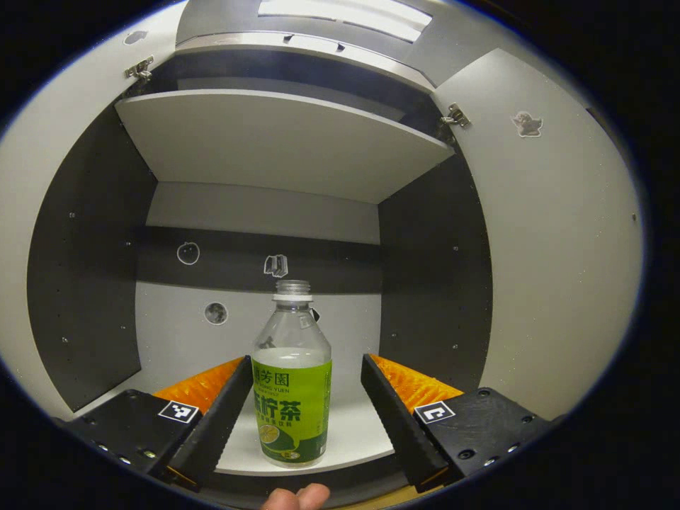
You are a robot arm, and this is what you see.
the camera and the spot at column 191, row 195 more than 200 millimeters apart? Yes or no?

yes

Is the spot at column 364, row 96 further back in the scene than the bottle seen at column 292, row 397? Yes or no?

yes

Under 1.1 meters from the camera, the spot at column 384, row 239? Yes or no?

yes

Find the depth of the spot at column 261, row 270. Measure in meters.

0.356 meters

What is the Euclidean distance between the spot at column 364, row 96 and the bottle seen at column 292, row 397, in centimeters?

49.3 centimeters

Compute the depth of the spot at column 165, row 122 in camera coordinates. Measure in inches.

7.0 inches

